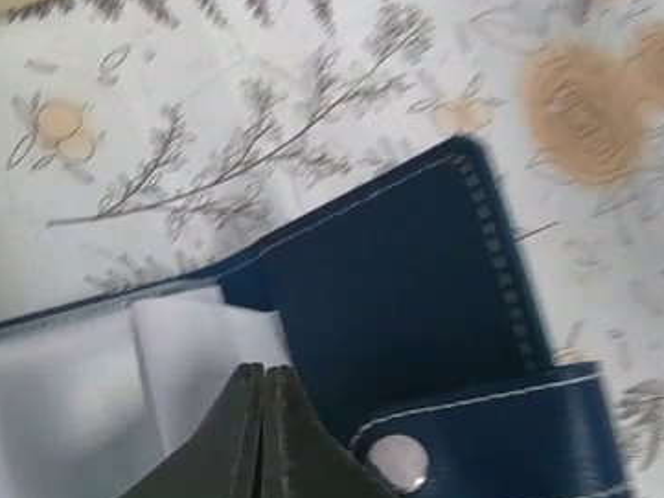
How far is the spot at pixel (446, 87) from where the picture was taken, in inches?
9.0 in or so.
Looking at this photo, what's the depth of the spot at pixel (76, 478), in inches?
About 6.0 in.
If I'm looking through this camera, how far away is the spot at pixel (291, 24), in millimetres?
That's 213 mm.
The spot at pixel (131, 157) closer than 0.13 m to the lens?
Nope.
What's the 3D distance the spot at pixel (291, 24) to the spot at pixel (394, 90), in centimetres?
I'd say 3.3 cm.
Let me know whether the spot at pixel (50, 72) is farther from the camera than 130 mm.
Yep.
